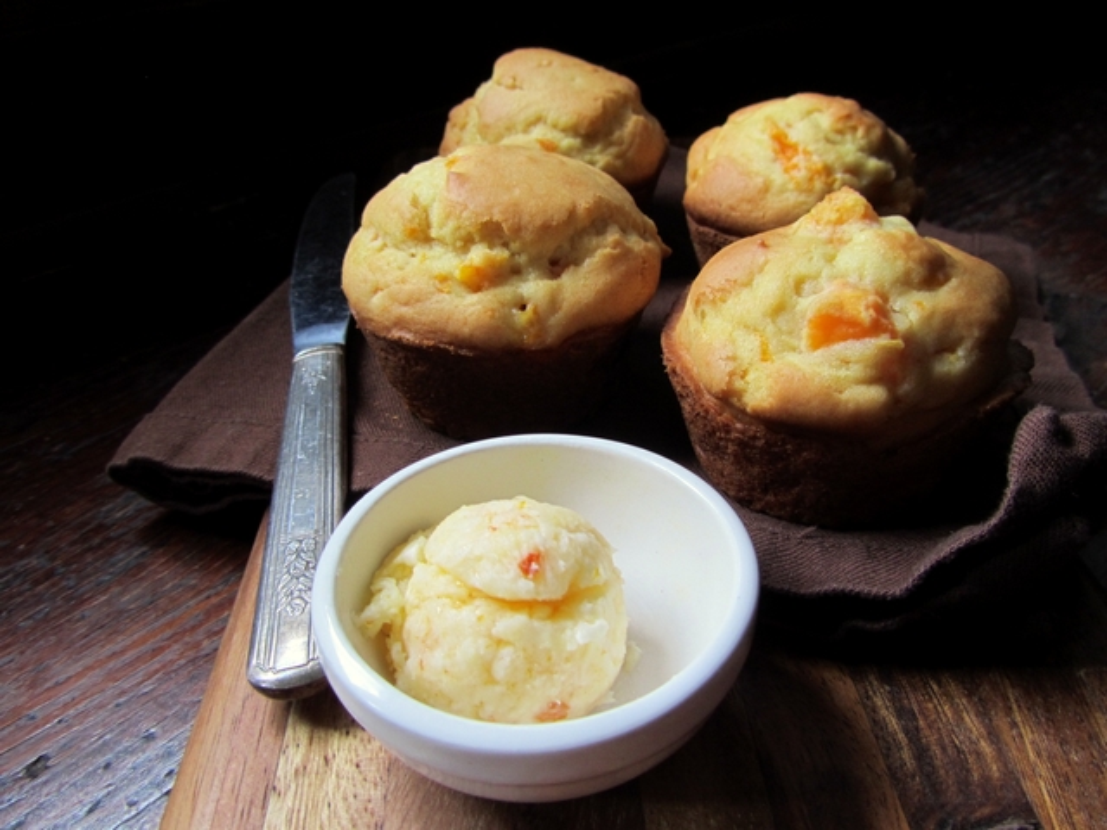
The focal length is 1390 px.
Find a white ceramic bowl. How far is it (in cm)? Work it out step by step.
Pixel: (661, 607)
Opposite edges: (319, 649), (758, 583)
Size in the image = √((758 − 319)² + (649 − 583)²) = 444 px
Actual size ≈ 9.3 cm
Depth = focal length × actual size ÷ size in the image = 1390 × 9.3 ÷ 444 = 29.1 cm
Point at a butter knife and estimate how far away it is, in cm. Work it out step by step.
Pixel: (308, 453)
Opposite edges: (282, 697), (334, 178)
Size in the image = √((334 − 282)² + (697 − 178)²) = 522 px
Actual size ≈ 13.0 cm
Depth = focal length × actual size ÷ size in the image = 1390 × 13.0 ÷ 522 = 34.6 cm
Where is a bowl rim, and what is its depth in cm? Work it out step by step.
Pixel: (530, 734)
Opposite edges: (322, 651), (758, 595)
Size in the image = √((758 − 322)² + (651 − 595)²) = 440 px
Actual size ≈ 8.2 cm
Depth = focal length × actual size ÷ size in the image = 1390 × 8.2 ÷ 440 = 25.9 cm
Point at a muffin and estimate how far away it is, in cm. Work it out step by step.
Pixel: (839, 362)
Opposite edges: (684, 414), (1012, 310)
Size in the image = √((1012 − 684)² + (414 − 310)²) = 344 px
Actual size ≈ 8.1 cm
Depth = focal length × actual size ÷ size in the image = 1390 × 8.1 ÷ 344 = 32.7 cm
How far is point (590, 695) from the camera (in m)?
0.273
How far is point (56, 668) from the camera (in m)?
0.329
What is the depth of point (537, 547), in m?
0.275
